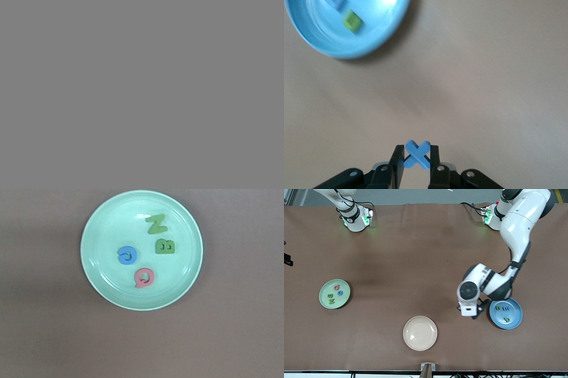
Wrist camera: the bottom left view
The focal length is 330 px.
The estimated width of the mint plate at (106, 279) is eight inches.
